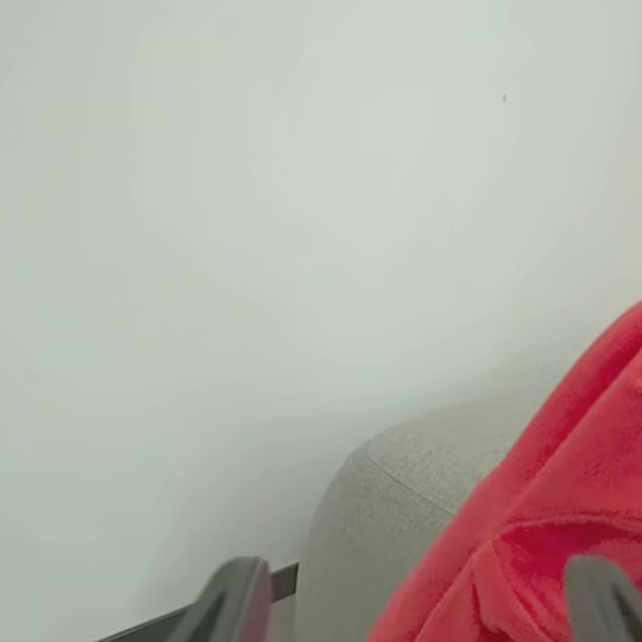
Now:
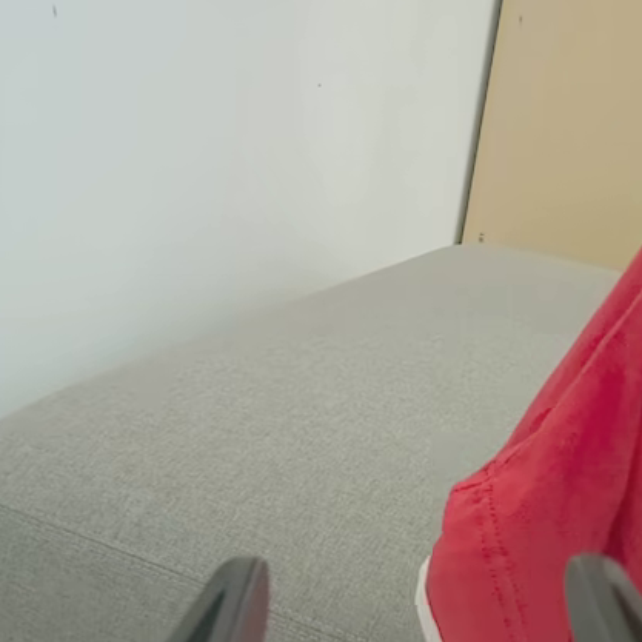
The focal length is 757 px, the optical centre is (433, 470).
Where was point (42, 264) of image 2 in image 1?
[442, 301]
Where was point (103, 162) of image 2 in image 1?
[506, 223]
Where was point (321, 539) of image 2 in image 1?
out of view
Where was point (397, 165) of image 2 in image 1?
out of view
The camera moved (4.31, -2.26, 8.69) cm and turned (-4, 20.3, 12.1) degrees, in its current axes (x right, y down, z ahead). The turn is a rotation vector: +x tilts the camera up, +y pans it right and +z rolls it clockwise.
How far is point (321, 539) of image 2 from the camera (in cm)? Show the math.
Match in image 1: out of view, so can't triangulate
Depth by eye ≈ 43.2 cm
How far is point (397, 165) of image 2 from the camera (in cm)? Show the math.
Match in image 1: out of view, so can't triangulate
Depth by eye ≈ 145.6 cm
